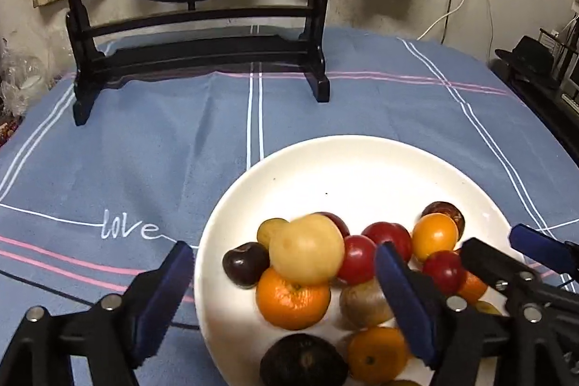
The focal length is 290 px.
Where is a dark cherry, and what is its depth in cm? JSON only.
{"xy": [244, 264], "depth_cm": 17.3}
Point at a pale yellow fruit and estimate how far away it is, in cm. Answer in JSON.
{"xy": [307, 249], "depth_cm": 14.2}
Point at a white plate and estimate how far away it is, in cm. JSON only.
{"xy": [357, 170], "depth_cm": 25.9}
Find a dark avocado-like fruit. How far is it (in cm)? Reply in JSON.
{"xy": [303, 365], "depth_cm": 13.1}
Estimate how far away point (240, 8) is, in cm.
34.1
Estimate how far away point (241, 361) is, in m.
0.14
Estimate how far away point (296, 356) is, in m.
0.14
